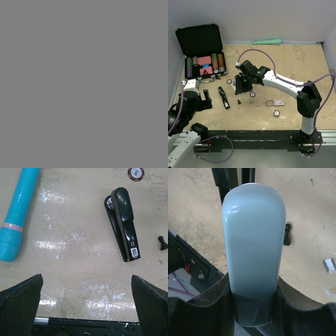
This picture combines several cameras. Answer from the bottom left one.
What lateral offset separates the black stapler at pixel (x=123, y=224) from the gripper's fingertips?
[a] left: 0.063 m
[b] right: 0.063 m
[b] right: 0.063 m
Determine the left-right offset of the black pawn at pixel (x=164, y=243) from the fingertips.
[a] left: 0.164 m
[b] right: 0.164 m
[b] right: 0.164 m
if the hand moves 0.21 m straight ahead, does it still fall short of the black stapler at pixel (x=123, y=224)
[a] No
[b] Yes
[a] No
